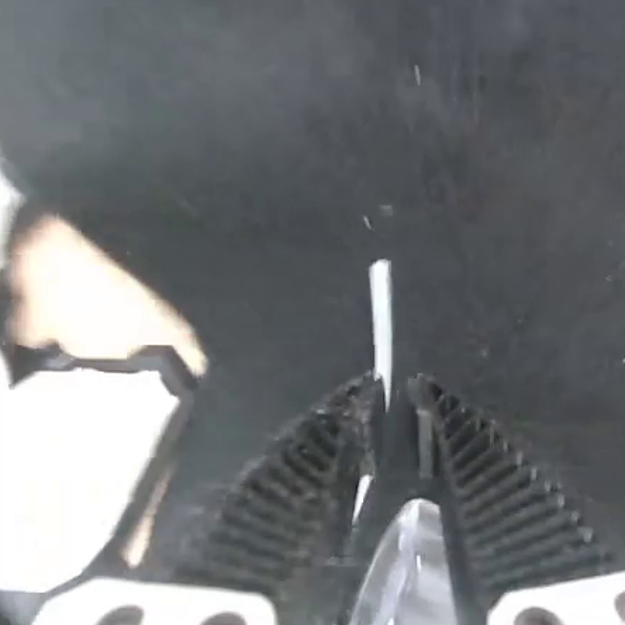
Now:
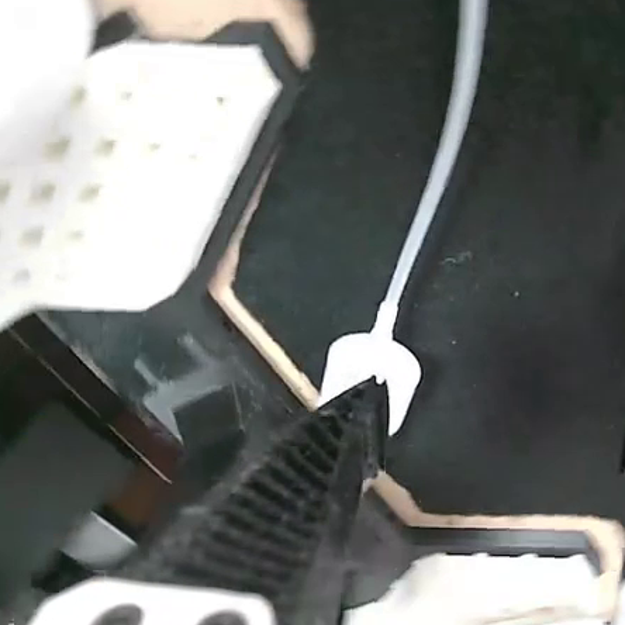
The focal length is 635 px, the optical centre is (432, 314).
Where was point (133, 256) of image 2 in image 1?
[39, 547]
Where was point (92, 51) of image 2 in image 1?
[14, 382]
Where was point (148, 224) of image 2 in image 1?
[54, 520]
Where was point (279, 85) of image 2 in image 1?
[176, 401]
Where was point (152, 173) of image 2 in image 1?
[59, 478]
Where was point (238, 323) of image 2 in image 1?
hidden
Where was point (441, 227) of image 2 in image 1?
hidden
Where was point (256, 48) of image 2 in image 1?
[156, 373]
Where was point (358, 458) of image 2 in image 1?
on the gripper
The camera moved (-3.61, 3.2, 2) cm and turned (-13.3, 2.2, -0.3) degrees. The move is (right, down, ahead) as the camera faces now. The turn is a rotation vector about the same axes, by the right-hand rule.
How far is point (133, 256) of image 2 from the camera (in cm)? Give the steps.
In image 1: (39, 547)
Lens distortion: small
Corrected for the turn = (39, 547) rotated by (13.3, -2.2, 0.3) degrees = (27, 392)
Parallax in y = 392 - 256 = 136 px
Pixels from centre = 392 - 314 = 78 px
Depth = (focal length × move down - pixels from centre × move ahead) / parallax = (635 × 3.2 - 78 × 2) / 136 = (2032 - 156) / 136 = 1876 / 136 = 13.8 cm
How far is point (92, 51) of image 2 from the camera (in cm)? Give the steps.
In image 1: (14, 382)
Lens distortion: small
Corrected for the turn = (14, 382) rotated by (13.3, -2.2, 0.3) degrees = (-23, 231)
Parallax in y = 231 - 51 = 180 px
Pixels from centre = 231 - 314 = -83 px
Depth = (focal length × move down - pixels from centre × move ahead) / parallax = (635 × 3.2 - (-83) × 2) / 180 = (2032 - (-166)) / 180 = 2198 / 180 = 12.2 cm
